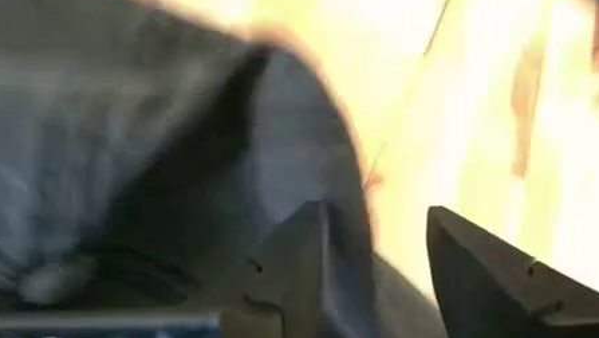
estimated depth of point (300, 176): 197 millimeters
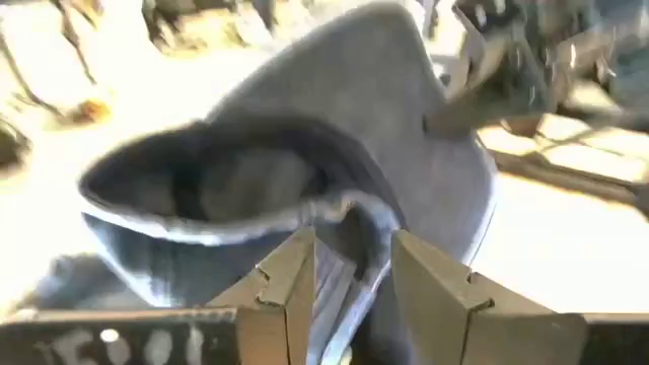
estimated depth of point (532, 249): 503 millimeters
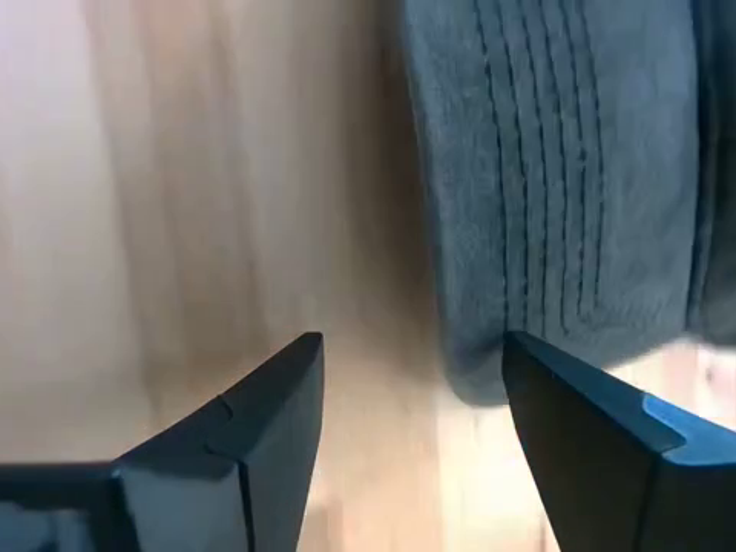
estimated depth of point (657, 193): 126 millimeters
